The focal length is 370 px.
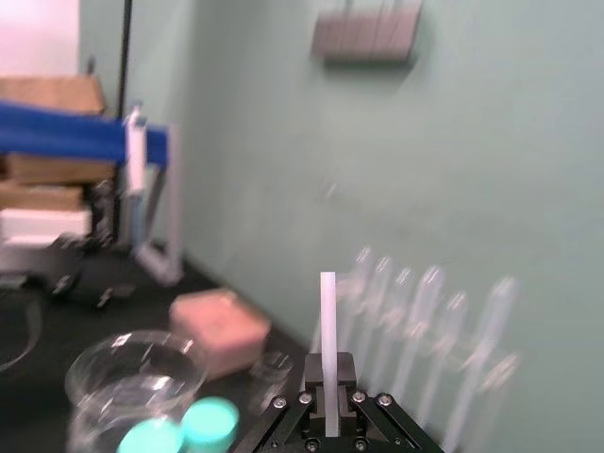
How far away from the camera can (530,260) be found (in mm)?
597

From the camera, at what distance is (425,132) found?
28.32 inches

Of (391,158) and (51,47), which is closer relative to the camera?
(391,158)

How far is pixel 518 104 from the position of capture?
602mm

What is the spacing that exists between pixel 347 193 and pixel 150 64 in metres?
1.234

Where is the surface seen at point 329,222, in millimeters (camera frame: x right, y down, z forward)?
(58, -25, 901)

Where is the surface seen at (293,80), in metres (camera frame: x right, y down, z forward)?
(-0.031, -0.397, 0.969)

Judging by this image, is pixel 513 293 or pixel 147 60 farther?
pixel 147 60

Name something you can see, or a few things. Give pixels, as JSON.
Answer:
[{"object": "rod", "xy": [327, 322]}]

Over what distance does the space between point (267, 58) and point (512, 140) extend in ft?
2.317

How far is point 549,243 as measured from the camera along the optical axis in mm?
578

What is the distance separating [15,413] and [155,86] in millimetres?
1485

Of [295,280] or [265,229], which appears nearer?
[295,280]

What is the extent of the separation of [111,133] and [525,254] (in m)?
0.702

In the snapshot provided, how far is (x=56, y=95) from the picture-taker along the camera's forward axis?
157.4 centimetres

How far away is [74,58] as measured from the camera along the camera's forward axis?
89.73 inches

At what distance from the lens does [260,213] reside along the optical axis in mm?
1087

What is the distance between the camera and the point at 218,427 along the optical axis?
9.20 inches
